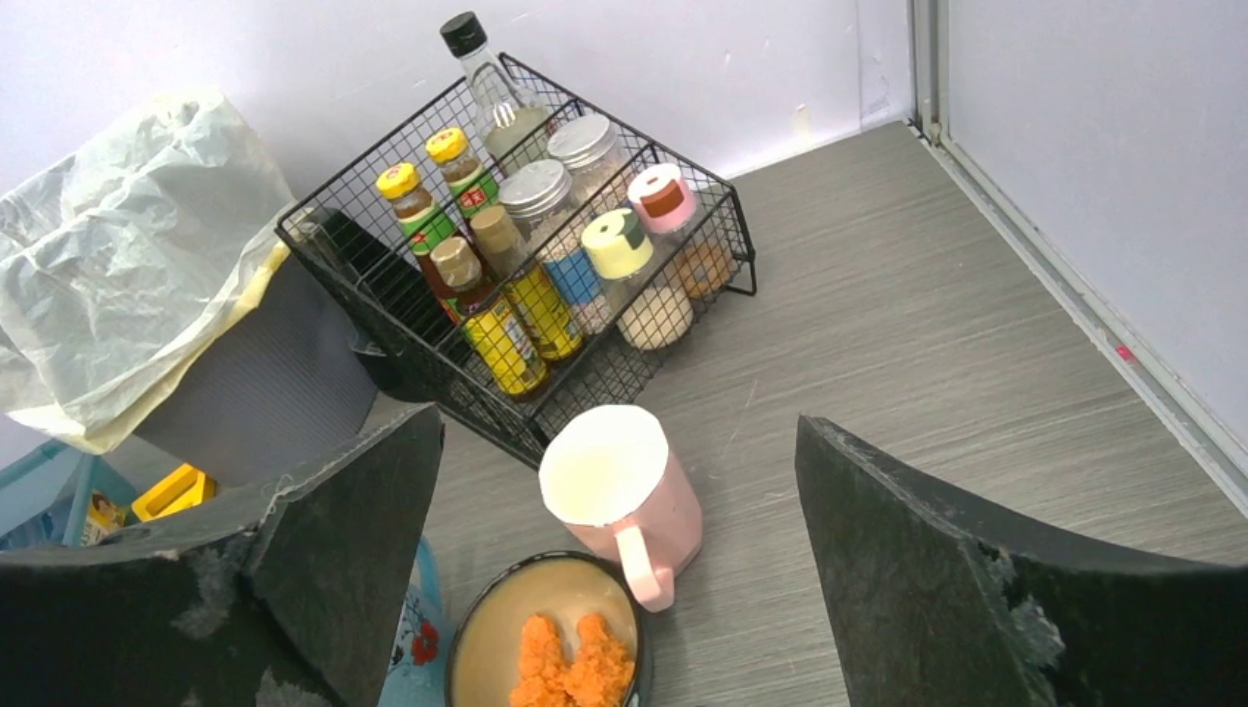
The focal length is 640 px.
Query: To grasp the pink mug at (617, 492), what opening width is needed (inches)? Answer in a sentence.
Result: The pink mug at (617, 492) is roughly 2.8 inches across.
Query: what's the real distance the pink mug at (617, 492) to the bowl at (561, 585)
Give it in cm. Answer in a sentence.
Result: The distance from the pink mug at (617, 492) to the bowl at (561, 585) is 9.4 centimeters.
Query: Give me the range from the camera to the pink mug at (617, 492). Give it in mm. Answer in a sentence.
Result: The pink mug at (617, 492) lies at roughly 361 millimeters from the camera.
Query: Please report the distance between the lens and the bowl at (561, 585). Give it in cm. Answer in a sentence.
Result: The camera sees the bowl at (561, 585) at a depth of 41.0 centimeters.
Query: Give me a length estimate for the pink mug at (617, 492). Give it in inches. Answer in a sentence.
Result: The overall length of the pink mug at (617, 492) works out to 4.6 inches.
